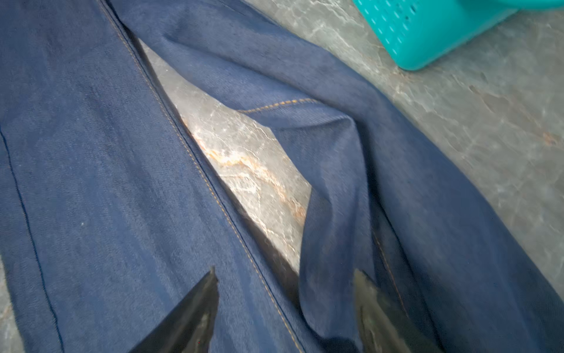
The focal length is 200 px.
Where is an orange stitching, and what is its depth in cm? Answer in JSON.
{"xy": [304, 99], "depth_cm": 13.4}
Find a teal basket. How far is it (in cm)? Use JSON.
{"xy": [420, 28], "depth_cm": 13.0}
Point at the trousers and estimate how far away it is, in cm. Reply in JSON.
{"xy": [120, 218], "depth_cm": 17.5}
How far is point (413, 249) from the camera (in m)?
0.136
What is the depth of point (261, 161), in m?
0.171
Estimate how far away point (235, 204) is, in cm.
16.8
